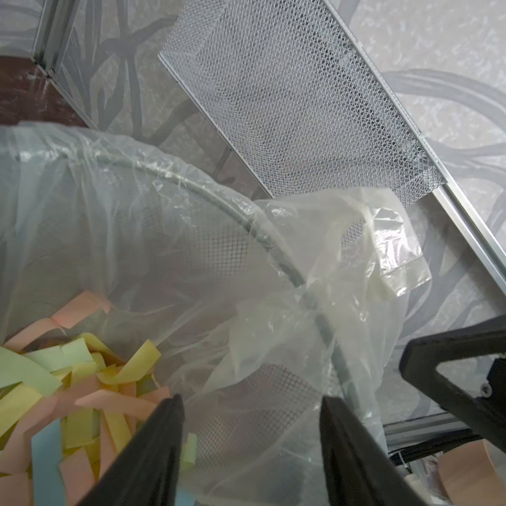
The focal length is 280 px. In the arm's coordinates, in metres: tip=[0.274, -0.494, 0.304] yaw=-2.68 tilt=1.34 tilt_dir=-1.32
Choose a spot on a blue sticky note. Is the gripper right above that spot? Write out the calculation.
Blue sticky note: at (46, 443)
Spot straight below the gripper: (64, 490)
Error right in the picture ≈ -0.023 m
Error up in the picture ≈ 0.025 m
Picture right, in the arm's axes = (cos(yaw), sin(yaw)) = (cos(-2.68), sin(-2.68)) = (-0.895, -0.445)
Picture up, in the arm's axes = (-sin(yaw), cos(yaw)) = (0.445, -0.895)
Move = error right · picture right + error up · picture up = -0.023 · (-0.895, -0.445) + 0.025 · (0.445, -0.895) = (0.032, -0.012) m
Target = tip + move = (0.274, -0.494) + (0.032, -0.012) = (0.306, -0.506) m
Distance to move = √(0.032² + (-0.012)²) = 0.034 m
Lined up (within 0.02 m)? 0.034 ≥ 0.02, so no
